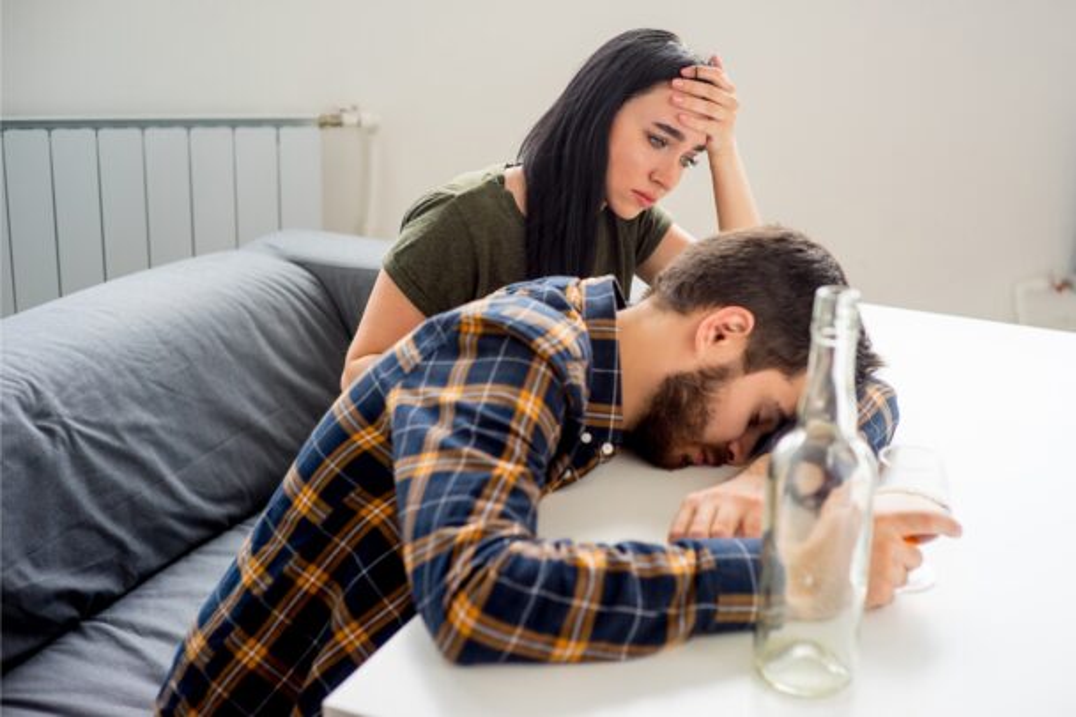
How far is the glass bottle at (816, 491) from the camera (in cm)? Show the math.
Edges: (841, 286), (803, 697)
True size ~ 28.1 cm
Apparent size = sqrt((841 - 803)**2 + (697 - 286)**2) = 413 px
Focal length ~ 1110 px
Distance = focal length * true size / apparent size = 1110 * 28.1 / 413 = 75.5 cm
